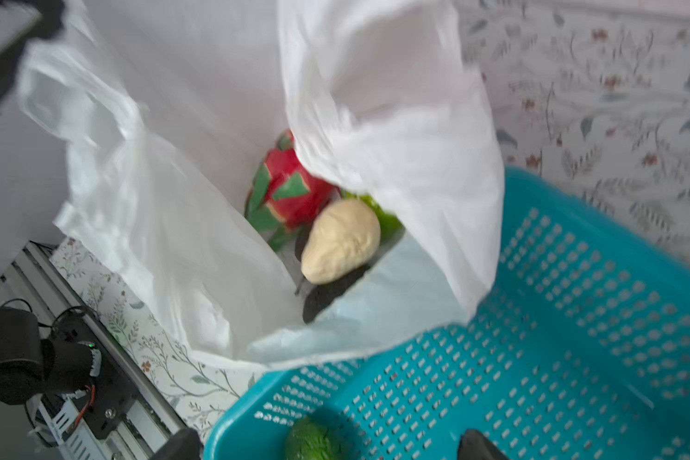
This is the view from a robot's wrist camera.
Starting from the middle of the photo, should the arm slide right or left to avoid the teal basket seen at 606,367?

Left

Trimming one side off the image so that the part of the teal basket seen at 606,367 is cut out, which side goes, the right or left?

Right

